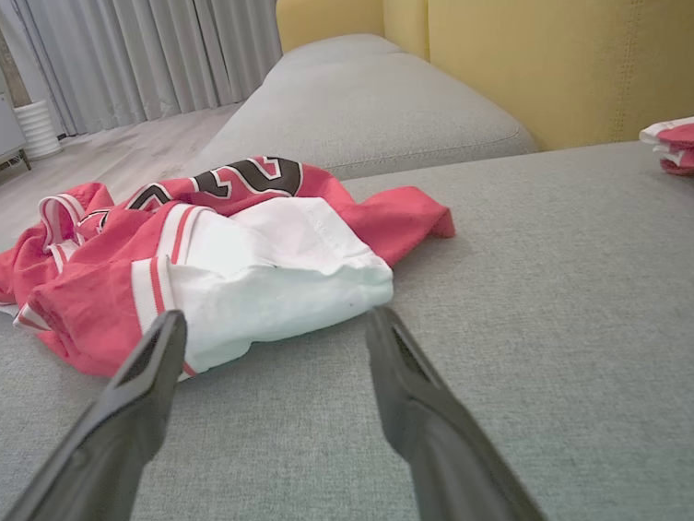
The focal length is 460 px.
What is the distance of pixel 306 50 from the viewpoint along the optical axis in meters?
2.423

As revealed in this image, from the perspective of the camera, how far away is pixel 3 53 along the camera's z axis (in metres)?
2.751

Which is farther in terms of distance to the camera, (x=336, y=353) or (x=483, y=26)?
(x=483, y=26)

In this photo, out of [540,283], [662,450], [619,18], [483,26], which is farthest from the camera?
[483,26]

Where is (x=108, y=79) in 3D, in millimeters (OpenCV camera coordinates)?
(-1943, -1491, 3517)

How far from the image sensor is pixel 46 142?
297.0 cm

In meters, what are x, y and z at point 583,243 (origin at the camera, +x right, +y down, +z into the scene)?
(0.139, -0.009, 0.295)

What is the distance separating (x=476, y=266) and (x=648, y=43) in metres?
0.455

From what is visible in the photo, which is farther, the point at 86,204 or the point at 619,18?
the point at 619,18

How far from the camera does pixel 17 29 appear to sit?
10.695 feet

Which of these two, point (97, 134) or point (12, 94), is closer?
point (12, 94)

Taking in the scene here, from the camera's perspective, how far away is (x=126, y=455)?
6.7 centimetres

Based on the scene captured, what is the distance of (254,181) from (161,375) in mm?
233

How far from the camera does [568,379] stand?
208 mm

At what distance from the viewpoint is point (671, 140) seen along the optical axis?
0.350 metres

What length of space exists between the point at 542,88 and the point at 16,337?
763 millimetres

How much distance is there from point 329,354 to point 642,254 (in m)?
0.187

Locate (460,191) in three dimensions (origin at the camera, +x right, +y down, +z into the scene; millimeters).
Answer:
(90, -55, 391)

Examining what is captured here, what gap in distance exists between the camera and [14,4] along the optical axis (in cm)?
320.8

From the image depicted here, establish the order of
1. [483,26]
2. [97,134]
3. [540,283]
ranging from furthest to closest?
[97,134]
[483,26]
[540,283]

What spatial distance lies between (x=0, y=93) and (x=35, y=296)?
126.06 inches

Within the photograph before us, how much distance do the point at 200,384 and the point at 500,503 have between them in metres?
0.186

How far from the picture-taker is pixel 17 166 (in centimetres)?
290.4
